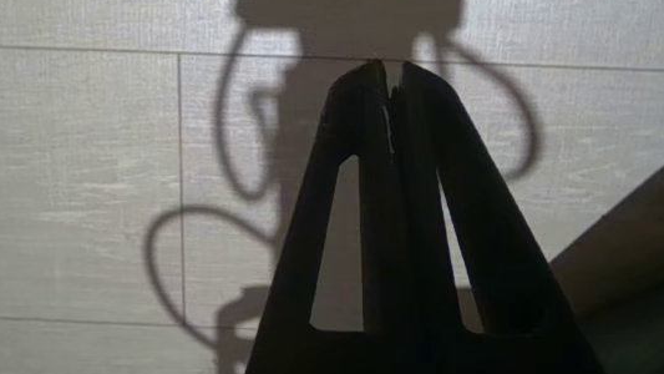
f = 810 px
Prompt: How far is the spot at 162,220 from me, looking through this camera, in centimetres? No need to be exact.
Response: Roughly 55 centimetres from the viewpoint.

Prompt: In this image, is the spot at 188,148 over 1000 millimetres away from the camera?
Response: no

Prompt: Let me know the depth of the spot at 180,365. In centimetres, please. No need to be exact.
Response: Maybe 59 centimetres.

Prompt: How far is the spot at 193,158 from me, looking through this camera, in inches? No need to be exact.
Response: Depth: 21 inches.

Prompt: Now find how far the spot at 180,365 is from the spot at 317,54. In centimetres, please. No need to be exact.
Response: About 25 centimetres.

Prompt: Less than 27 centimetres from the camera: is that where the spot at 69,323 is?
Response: no

